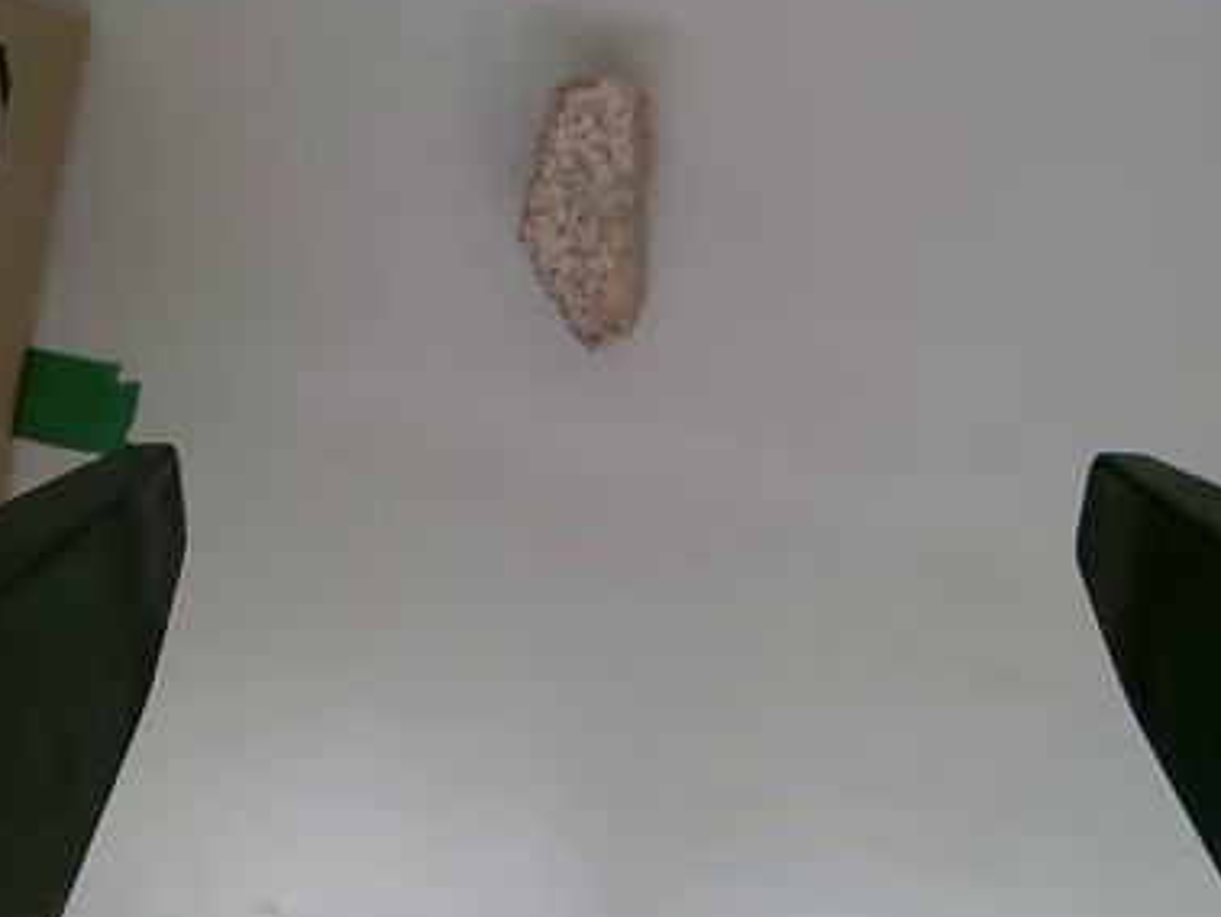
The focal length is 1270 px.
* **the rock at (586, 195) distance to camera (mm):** 305
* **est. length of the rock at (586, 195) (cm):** 6.5
